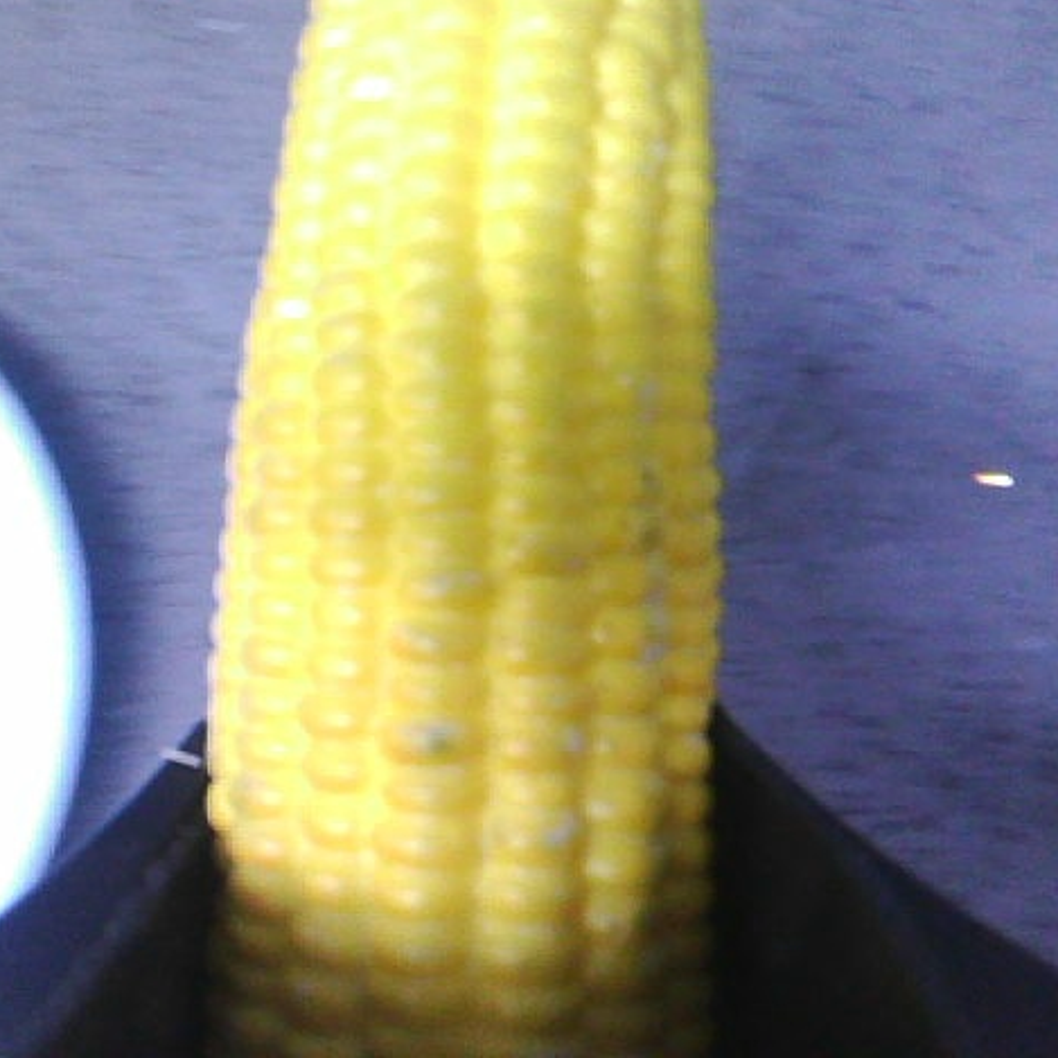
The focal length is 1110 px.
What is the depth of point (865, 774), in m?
0.21
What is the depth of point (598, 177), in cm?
9.4
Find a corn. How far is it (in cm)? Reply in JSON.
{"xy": [463, 662], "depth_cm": 8.2}
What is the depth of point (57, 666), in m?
0.21
